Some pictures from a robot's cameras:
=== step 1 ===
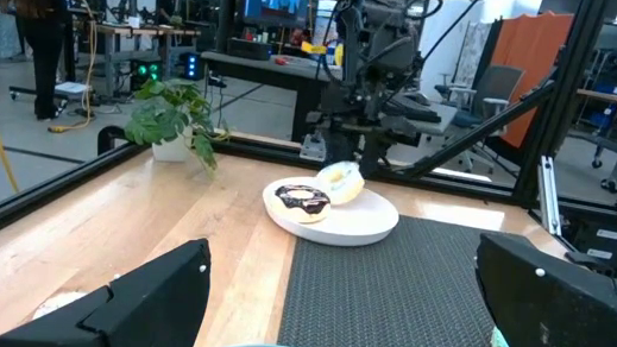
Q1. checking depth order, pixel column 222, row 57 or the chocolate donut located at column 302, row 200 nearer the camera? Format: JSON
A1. {"value": "chocolate donut located at column 302, row 200"}

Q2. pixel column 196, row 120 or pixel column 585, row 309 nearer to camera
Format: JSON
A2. {"value": "pixel column 585, row 309"}

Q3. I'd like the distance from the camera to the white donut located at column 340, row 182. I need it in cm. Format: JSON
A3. {"value_cm": 57.2}

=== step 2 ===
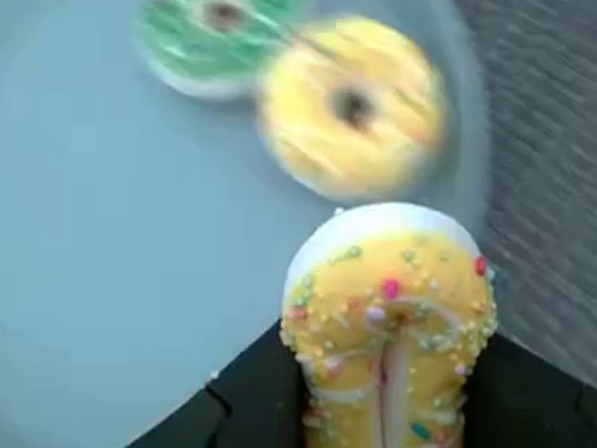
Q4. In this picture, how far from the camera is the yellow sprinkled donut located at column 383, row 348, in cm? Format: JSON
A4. {"value_cm": 8.2}

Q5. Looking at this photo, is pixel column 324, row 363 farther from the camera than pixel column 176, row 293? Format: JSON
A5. {"value": false}

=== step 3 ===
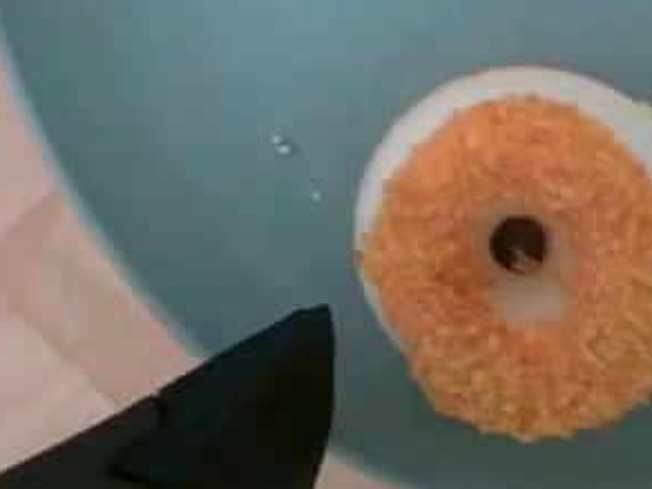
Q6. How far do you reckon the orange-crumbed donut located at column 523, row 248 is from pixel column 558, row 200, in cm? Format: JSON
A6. {"value_cm": 1.3}

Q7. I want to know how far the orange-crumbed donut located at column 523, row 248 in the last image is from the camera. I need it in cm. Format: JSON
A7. {"value_cm": 11.3}

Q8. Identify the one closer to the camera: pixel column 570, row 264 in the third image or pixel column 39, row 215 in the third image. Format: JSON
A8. {"value": "pixel column 570, row 264 in the third image"}

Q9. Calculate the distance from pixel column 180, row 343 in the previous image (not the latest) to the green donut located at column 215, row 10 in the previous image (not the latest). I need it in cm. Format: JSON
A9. {"value_cm": 10.5}

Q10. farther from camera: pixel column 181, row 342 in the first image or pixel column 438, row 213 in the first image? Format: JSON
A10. {"value": "pixel column 438, row 213 in the first image"}

